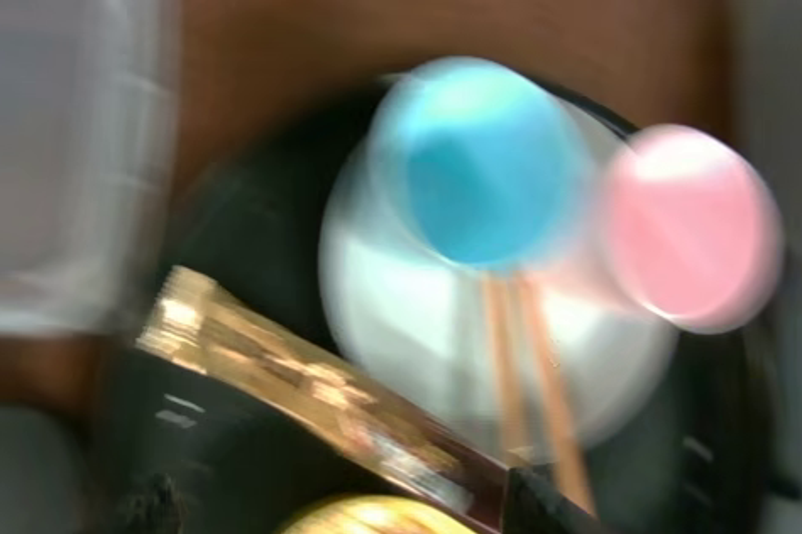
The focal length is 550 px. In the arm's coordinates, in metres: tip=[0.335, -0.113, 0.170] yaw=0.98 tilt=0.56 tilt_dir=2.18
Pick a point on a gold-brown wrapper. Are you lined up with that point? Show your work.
Gold-brown wrapper: at (205, 332)
Going straight down, the gripper lands at: (263, 396)
Gap right in the picture ≈ -0.026 m
Gap up in the picture ≈ 0.030 m
Picture right, in the arm's axes = (cos(yaw), sin(yaw)) = (cos(0.98), sin(0.98)) = (0.557, 0.830)
Picture up, in the arm's axes = (-sin(yaw), cos(yaw)) = (-0.830, 0.557)
Move = gap right × picture right + gap up × picture up = -0.026 × (0.557, 0.830) + 0.030 × (-0.830, 0.557) = (-0.039, -0.005) m
Goal = tip + move = (0.335, -0.113) + (-0.039, -0.005) = (0.296, -0.118) m
Length of the move = √((-0.039)² + (-0.005)²) = 0.039 m
Lined up (within 0.02 m)? 0.039 ≥ 0.02, so no
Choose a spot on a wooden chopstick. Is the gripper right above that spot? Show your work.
Wooden chopstick: at (571, 474)
Going straight down, the gripper lands at: (263, 396)
Gap right in the picture ≈ 0.155 m
Gap up in the picture ≈ -0.041 m
Picture right, in the arm's axes = (cos(yaw), sin(yaw)) = (cos(0.98), sin(0.98)) = (0.557, 0.830)
Picture up, in the arm's axes = (-sin(yaw), cos(yaw)) = (-0.830, 0.557)
Move = gap right × picture right + gap up × picture up = 0.155 × (0.557, 0.830) + (-0.041) × (-0.830, 0.557) = (0.120, 0.106) m
Goal = tip + move = (0.335, -0.113) + (0.120, 0.106) = (0.455, -0.007) m
Length of the move = √(0.120² + 0.106²) = 0.160 m
Lined up (within 0.02 m)? 0.160 ≥ 0.02, so no
